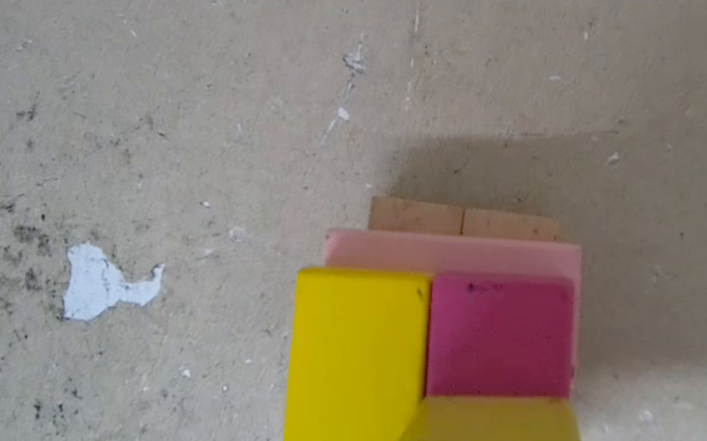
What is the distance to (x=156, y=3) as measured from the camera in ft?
0.620

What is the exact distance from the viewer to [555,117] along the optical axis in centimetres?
14.9

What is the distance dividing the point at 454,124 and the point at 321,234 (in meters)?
0.048

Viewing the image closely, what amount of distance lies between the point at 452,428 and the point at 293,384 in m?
0.043

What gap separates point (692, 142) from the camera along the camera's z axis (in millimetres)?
137

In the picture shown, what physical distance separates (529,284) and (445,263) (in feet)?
0.063

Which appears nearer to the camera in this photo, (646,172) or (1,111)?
(646,172)

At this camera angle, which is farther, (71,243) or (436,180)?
(71,243)

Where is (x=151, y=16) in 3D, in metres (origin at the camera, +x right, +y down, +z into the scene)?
(-0.057, -0.058, 0.189)

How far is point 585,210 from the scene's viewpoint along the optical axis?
14.6cm

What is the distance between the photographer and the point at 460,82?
158 mm

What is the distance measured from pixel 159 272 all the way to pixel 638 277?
13.8 centimetres

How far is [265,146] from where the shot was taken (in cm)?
17.6

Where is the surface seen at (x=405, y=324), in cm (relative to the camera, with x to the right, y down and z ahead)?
(1.2, 2.0, 11.8)

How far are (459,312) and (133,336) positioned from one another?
0.363 feet

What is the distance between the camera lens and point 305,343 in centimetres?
12.5

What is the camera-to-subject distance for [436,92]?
0.527 feet

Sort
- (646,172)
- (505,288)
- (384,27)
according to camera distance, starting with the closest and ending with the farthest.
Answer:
(505,288) < (646,172) < (384,27)

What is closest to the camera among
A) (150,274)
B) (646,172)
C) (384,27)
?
(646,172)

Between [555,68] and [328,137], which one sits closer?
[555,68]

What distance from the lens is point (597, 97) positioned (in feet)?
0.478

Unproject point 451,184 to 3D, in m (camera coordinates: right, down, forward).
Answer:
(0.029, -0.010, 0.158)

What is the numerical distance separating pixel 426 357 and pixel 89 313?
0.116 meters
